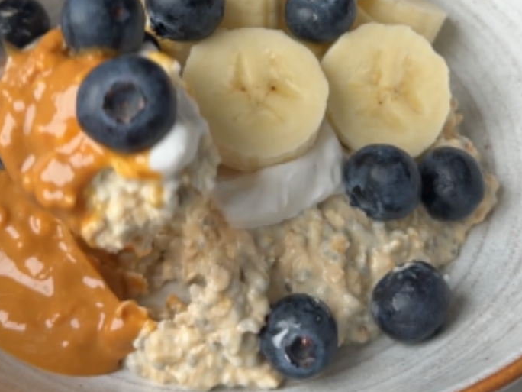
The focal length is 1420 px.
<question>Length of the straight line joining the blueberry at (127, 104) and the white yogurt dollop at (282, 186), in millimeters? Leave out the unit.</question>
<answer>54</answer>
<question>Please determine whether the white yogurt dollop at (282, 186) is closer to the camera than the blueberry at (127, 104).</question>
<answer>nope</answer>
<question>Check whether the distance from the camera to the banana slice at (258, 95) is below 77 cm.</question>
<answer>yep</answer>
